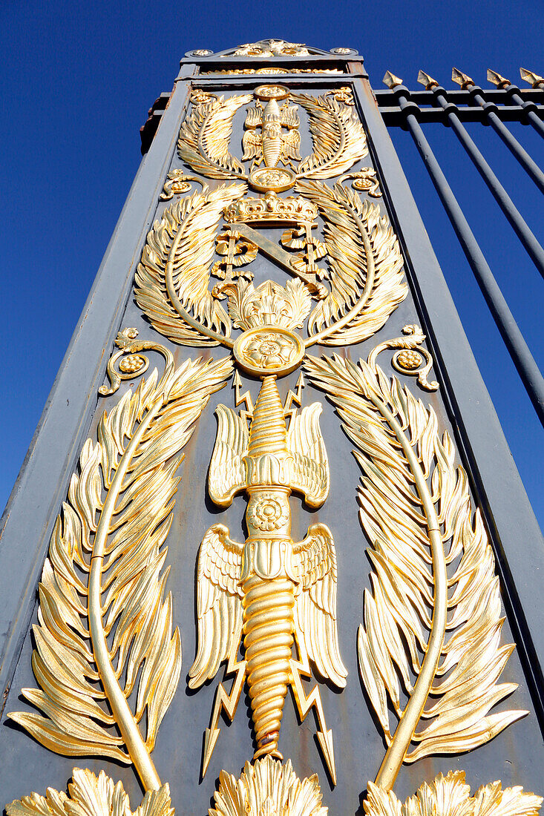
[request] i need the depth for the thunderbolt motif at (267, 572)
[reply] 1.550 metres
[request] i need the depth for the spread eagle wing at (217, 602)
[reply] 1.544 metres
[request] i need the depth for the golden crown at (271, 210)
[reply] 2.411 metres
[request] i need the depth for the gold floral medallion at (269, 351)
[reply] 1.962 metres
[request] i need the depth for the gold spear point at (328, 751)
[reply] 1.380 metres
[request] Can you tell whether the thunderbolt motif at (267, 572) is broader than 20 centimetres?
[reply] yes
